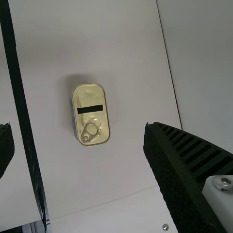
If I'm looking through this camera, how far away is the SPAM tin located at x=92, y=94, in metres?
0.316
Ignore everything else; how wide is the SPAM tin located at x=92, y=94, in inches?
2.3
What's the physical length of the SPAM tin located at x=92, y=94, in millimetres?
101
